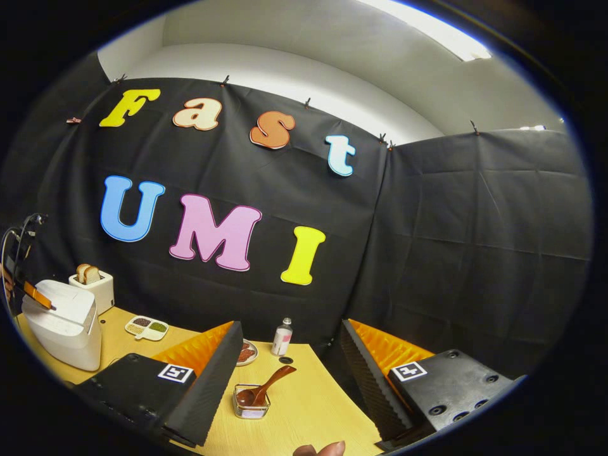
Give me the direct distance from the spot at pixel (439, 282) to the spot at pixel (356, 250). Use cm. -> Approx. 47.4cm.
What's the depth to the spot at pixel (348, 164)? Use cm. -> Approx. 102.5cm.
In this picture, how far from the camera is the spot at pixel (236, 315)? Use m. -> Approx. 0.798m.
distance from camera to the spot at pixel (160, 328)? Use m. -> Approx. 0.531m.
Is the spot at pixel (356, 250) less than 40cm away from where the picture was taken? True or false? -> False.
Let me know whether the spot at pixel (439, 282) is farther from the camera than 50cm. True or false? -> True.
